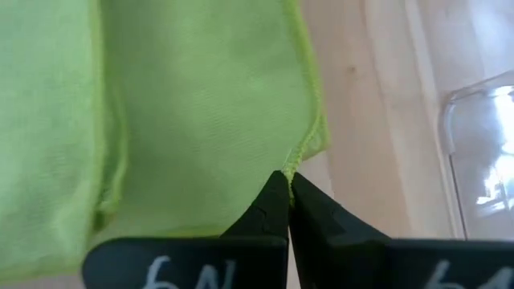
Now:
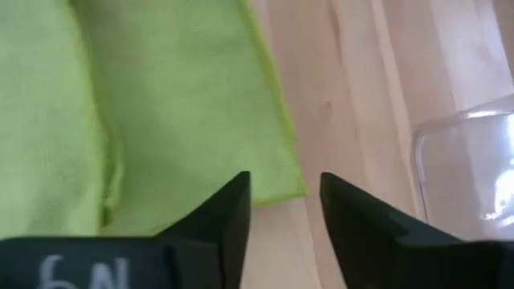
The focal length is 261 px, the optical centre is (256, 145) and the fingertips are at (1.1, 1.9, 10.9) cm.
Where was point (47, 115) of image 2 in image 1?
[46, 87]
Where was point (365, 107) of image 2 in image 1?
[390, 73]
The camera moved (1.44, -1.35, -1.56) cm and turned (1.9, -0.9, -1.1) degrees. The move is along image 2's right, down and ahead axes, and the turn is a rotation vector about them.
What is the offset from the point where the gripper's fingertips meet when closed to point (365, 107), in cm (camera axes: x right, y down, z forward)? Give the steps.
Same point in image 1: (390, 73)
Lens distortion: small
Without the rotation = (390, 73) rotated by (-1.9, 0.9, 1.1) degrees = (395, 84)
Shift in x = 395 − 365 = 30 px
Pixels from centre = 395 − 256 = 139 px
Depth = (focal length × move right − pixels from centre × move ahead) / shift = (261 × 1.44 − 139 × (-1.56)) / 30 = (375.84 − (-216.84)) / 30 = 592.68 / 30 = 19.8 cm
Right of the camera = (x − centre x) × depth / focal length = (365 − 256) × 19.8 / 261 = 8.3 cm
Down from the camera = (y − centre y) × depth / focal length = (107 − 145) × 19.8 / 261 = -2.9 cm
Offset = (right, down, depth) − fingertips = (8.3, -2.9, 19.8) − (1.1, 1.9, 10.9) = (7.2, -4.8, 8.9) cm
Between the fingers? no
